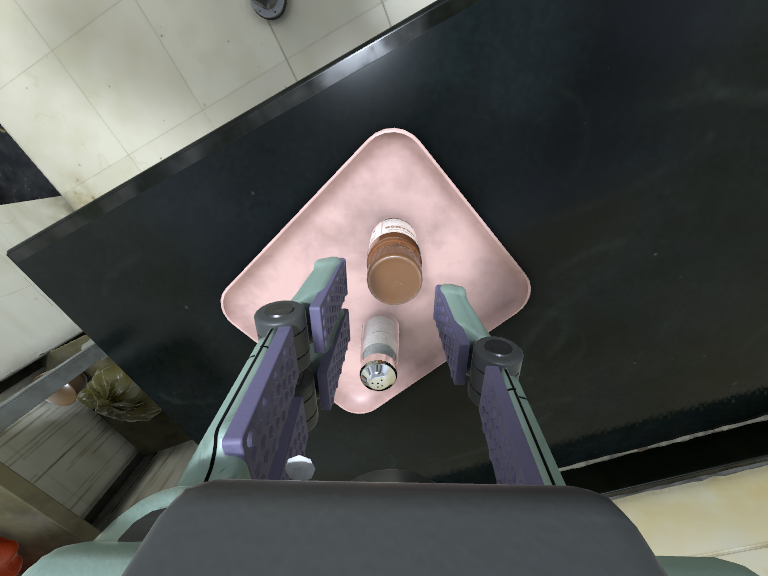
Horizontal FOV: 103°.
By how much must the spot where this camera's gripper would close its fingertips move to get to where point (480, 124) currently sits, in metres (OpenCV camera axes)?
(0.079, -0.153, 0.130)

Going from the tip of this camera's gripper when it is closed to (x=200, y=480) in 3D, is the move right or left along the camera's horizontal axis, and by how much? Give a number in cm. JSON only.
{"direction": "left", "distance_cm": 3.4}

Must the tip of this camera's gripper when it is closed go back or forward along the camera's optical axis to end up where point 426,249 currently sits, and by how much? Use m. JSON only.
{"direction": "forward", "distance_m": 0.174}

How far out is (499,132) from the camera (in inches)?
10.39

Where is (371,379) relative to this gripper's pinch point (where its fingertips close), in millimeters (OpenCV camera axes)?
(-14, 65, 132)

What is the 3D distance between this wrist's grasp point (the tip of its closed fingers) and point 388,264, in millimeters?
76

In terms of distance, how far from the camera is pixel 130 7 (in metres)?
0.833

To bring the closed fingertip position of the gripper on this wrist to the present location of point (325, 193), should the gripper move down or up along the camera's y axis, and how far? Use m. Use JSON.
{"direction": "up", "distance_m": 0.098}

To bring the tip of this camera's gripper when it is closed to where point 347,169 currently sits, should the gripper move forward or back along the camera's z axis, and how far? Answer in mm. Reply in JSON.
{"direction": "forward", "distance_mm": 133}

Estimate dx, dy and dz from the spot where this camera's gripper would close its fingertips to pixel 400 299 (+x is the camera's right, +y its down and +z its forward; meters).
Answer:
(0.008, -0.006, 0.081)

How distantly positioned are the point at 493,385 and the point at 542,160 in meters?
0.260

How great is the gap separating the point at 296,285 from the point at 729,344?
1.610 feet

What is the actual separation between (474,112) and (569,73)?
0.077m

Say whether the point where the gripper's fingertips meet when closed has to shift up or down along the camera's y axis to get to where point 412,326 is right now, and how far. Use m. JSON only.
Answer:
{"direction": "down", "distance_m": 0.029}

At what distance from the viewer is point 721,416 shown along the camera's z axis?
0.396 m

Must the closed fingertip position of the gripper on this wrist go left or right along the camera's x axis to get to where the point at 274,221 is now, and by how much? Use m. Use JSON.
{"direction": "left", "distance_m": 0.110}

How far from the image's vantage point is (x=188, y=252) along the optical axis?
1.034ft

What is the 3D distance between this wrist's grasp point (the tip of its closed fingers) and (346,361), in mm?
250

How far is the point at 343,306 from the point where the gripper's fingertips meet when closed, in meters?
0.208

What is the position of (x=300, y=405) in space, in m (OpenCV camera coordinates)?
(-0.026, 0.036, 0.094)
